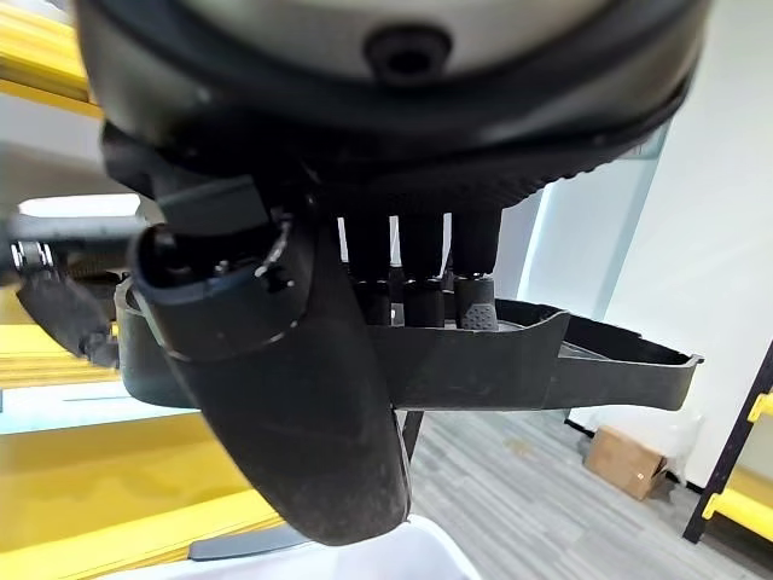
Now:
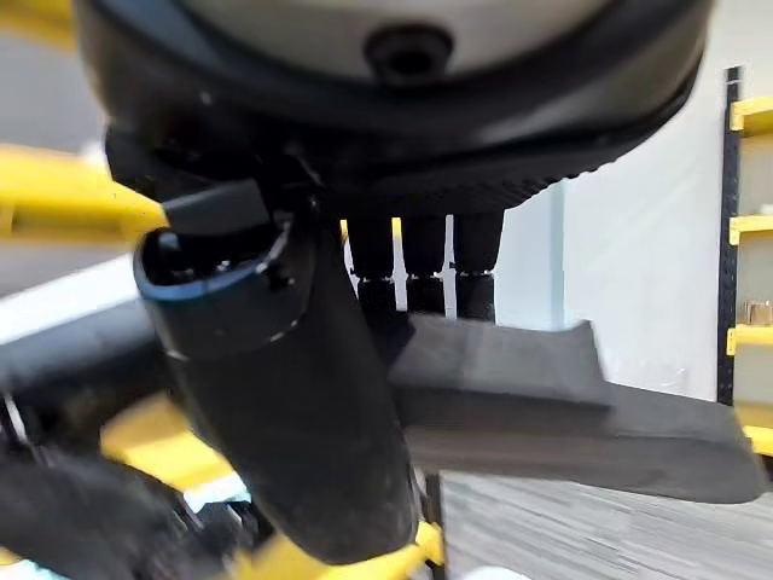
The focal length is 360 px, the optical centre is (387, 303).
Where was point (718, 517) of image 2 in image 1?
[669, 563]
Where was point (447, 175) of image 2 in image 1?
on the gripper
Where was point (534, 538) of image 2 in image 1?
[486, 516]
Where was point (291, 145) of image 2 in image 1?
on the gripper
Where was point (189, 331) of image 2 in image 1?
on the gripper
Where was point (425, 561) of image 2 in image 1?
hidden
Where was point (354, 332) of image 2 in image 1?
on the gripper
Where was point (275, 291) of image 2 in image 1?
on the gripper
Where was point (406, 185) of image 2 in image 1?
on the gripper
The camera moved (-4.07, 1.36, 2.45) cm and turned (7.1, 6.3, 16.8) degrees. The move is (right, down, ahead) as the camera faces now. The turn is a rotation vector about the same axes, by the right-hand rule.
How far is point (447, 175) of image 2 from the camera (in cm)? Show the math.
Same point in image 1: it moves with the camera, so can't triangulate
Depth by eye ≈ 6.4 cm
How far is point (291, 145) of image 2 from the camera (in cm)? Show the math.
Same point in image 1: it moves with the camera, so can't triangulate
Depth by eye ≈ 5.7 cm
